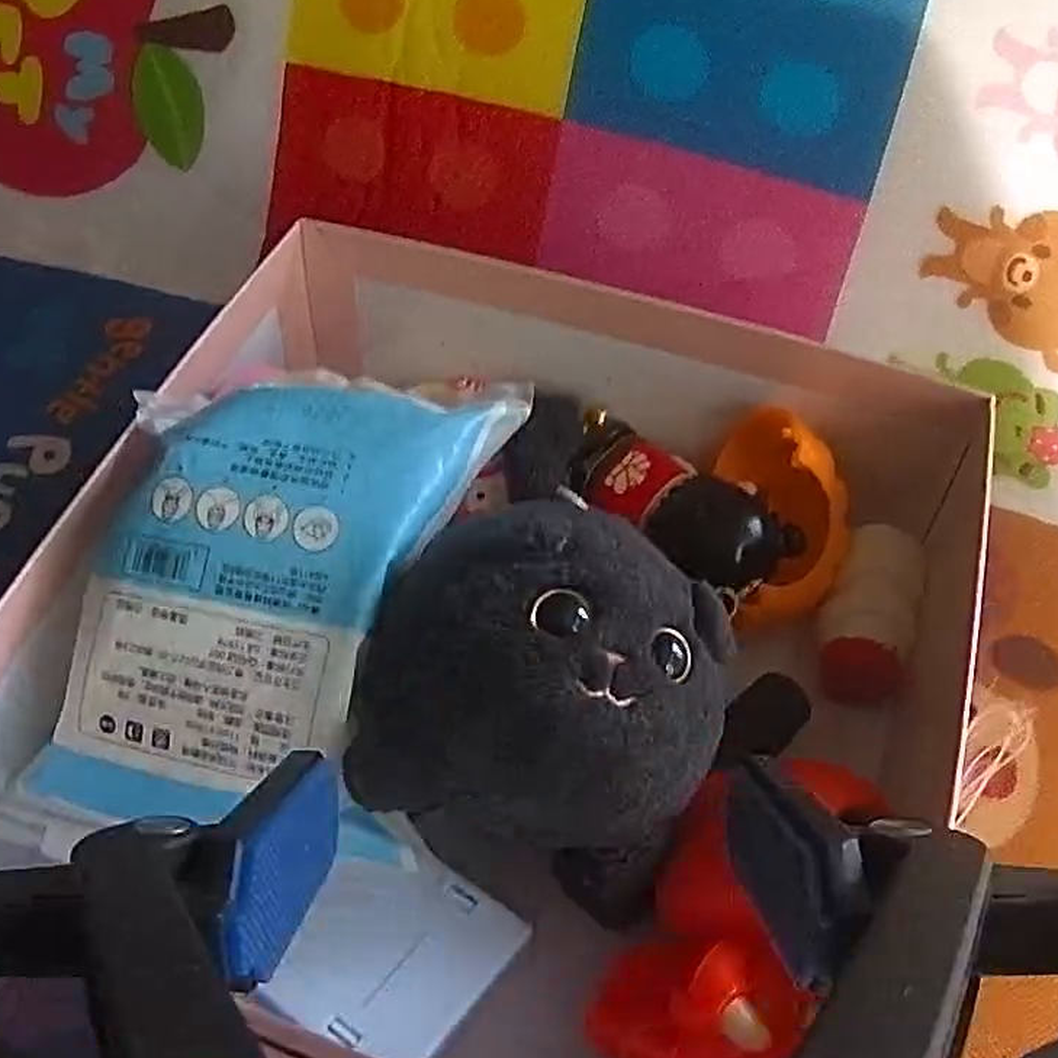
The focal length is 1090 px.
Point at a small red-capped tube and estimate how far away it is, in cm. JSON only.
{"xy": [871, 629], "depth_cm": 26.1}
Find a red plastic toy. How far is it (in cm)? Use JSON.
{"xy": [704, 977], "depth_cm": 18.6}
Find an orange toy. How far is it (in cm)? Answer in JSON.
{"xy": [791, 469], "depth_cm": 27.3}
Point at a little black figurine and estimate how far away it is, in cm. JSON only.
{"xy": [697, 505], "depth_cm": 27.4}
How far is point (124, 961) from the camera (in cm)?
6.9
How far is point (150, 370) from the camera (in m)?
0.350
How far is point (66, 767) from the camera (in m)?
0.204
